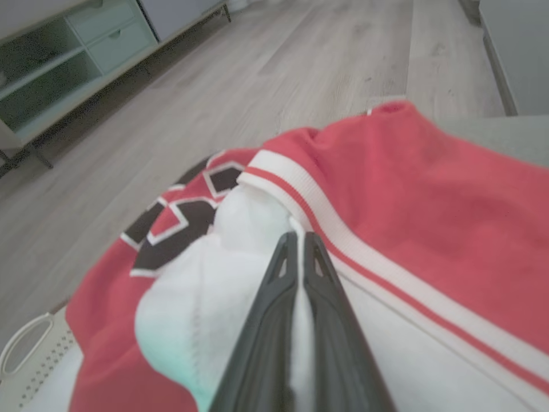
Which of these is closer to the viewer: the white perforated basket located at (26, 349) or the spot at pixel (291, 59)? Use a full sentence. Looking at the white perforated basket located at (26, 349) and the spot at pixel (291, 59), what sits nearer the lens is the white perforated basket located at (26, 349).
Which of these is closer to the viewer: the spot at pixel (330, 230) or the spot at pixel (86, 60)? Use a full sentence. Looking at the spot at pixel (330, 230) and the spot at pixel (86, 60), what sits nearer the lens is the spot at pixel (330, 230).
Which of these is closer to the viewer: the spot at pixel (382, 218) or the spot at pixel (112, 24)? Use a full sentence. Looking at the spot at pixel (382, 218) and the spot at pixel (112, 24), what sits nearer the lens is the spot at pixel (382, 218).
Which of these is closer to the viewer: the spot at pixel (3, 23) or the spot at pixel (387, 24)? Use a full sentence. Looking at the spot at pixel (3, 23) and the spot at pixel (387, 24), what sits nearer the lens is the spot at pixel (3, 23).
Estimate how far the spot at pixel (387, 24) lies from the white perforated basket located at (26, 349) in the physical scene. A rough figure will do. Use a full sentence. The spot at pixel (387, 24) lies at a distance from the white perforated basket located at (26, 349) of about 1.9 metres.
